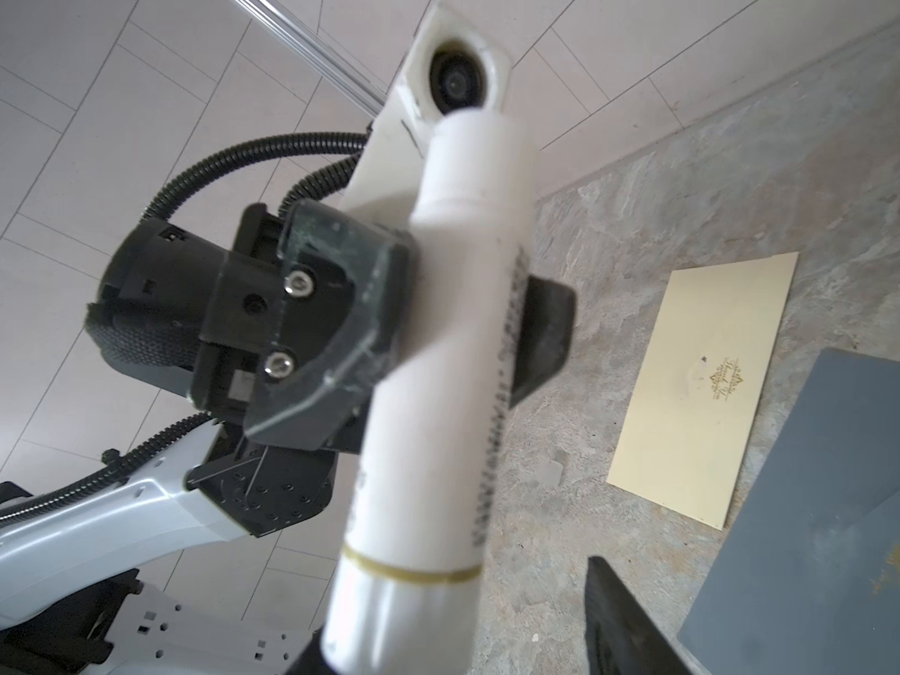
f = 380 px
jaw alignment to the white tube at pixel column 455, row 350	left: 0.00 m / up: 0.06 m
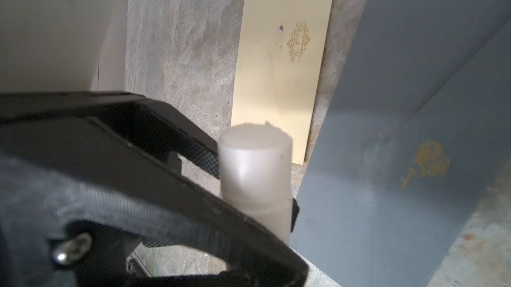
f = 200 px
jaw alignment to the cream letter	right: 0.03 m / up: 0.08 m
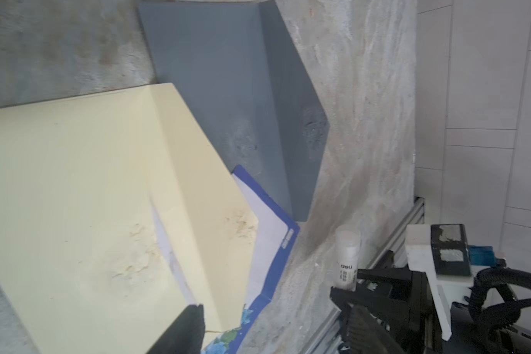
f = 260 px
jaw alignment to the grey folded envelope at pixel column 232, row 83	left: 0.04 m / up: 0.05 m
